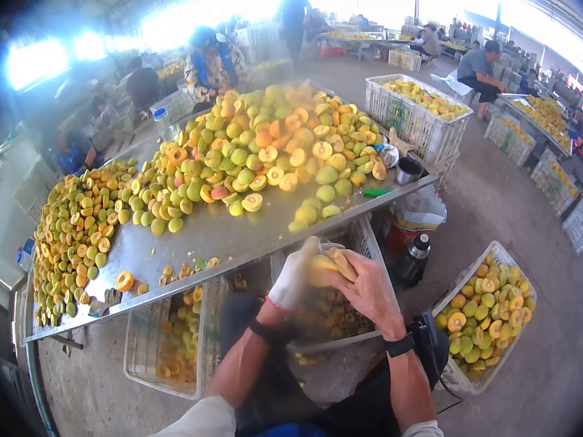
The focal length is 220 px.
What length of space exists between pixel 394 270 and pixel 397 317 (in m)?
0.618

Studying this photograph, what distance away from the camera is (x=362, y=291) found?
1.076ft

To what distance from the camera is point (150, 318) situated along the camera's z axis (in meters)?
0.759

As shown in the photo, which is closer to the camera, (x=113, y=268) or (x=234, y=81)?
(x=113, y=268)

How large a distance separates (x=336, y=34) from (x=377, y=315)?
19.684 ft

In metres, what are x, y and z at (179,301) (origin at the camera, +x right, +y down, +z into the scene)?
(-0.532, 0.385, 0.910)

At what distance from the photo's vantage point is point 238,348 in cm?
34.4

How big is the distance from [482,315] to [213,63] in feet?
6.566

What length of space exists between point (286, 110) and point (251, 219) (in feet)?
1.392

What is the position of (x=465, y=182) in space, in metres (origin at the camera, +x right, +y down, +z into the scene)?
(1.406, -0.303, 1.393)

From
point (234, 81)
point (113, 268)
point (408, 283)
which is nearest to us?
point (113, 268)

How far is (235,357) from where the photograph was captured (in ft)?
1.109

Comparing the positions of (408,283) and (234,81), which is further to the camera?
(234,81)

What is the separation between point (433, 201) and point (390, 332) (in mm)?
752

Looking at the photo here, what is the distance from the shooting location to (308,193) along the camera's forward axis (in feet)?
2.321

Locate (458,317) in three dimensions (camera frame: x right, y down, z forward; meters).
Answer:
(0.530, 0.322, 0.517)

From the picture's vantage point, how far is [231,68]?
1.328 meters

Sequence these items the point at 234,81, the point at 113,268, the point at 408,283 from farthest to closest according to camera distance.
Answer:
the point at 234,81
the point at 408,283
the point at 113,268

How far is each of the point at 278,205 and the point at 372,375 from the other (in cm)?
66.5

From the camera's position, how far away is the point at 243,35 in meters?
2.528

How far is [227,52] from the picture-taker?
4.051 ft

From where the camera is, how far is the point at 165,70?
2.946 m
